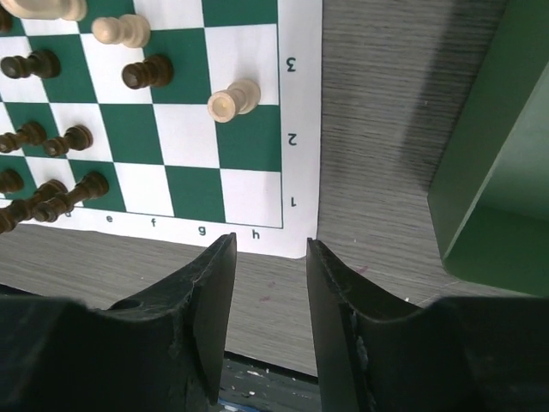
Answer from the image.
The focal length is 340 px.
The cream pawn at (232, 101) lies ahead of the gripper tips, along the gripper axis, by 4.5cm.
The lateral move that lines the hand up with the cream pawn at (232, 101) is 1.6cm to the left.
